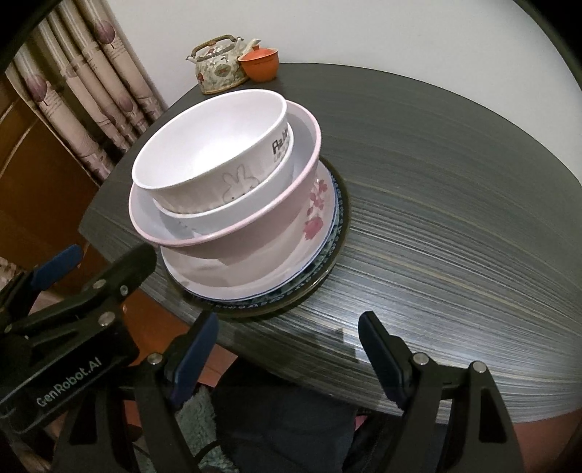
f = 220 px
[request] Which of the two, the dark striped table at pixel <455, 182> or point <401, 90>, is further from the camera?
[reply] point <401, 90>
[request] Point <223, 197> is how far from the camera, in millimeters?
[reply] 112 mm
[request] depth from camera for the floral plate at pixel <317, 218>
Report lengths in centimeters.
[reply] 18.0 cm
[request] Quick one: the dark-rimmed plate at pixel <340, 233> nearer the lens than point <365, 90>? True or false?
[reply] true
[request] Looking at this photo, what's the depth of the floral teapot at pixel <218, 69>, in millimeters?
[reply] 383 mm
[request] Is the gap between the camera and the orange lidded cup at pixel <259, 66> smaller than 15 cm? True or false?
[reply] false
